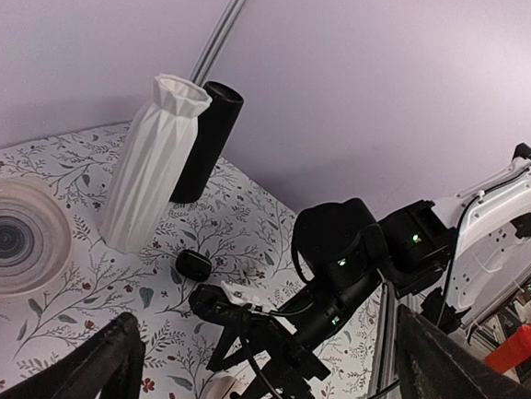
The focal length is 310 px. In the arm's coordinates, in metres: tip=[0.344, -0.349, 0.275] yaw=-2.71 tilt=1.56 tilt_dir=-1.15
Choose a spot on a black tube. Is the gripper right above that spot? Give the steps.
Black tube: pixel (217, 121)
Where the gripper would land: below the image
Gap right in the image ~ -0.044 m
Gap up in the image ~ 0.408 m
Image right, in the arm's axes = (cos(yaw), sin(yaw)) = (cos(-2.71), sin(-2.71)) = (-0.908, -0.418)
Image up, in the arm's axes = (-sin(yaw), cos(yaw)) = (0.418, -0.908)
Move = gap right * image right + gap up * image up = -0.044 * (-0.908, -0.418) + 0.408 * (0.418, -0.908) = (0.210, -0.352) m
Target = tip + move = (0.344, -0.349) + (0.210, -0.352) = (0.554, -0.701) m
Distance to move = sqrt(0.210**2 + (-0.352)**2) = 0.410 m
Lined up (within 0.02 m)? 0.410 >= 0.02, so no
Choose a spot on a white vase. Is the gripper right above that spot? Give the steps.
White vase: pixel (164, 128)
Where the gripper would land: below the image
Gap right in the image ~ -0.091 m
Gap up in the image ~ 0.242 m
Image right, in the arm's axes = (cos(yaw), sin(yaw)) = (cos(-2.71), sin(-2.71)) = (-0.908, -0.418)
Image up, in the arm's axes = (-sin(yaw), cos(yaw)) = (0.418, -0.908)
Move = gap right * image right + gap up * image up = -0.091 * (-0.908, -0.418) + 0.242 * (0.418, -0.908) = (0.184, -0.182) m
Target = tip + move = (0.344, -0.349) + (0.184, -0.182) = (0.528, -0.531) m
Distance to move = sqrt(0.184**2 + (-0.182)**2) = 0.259 m
Lined up (within 0.02 m)? 0.259 >= 0.02, so no
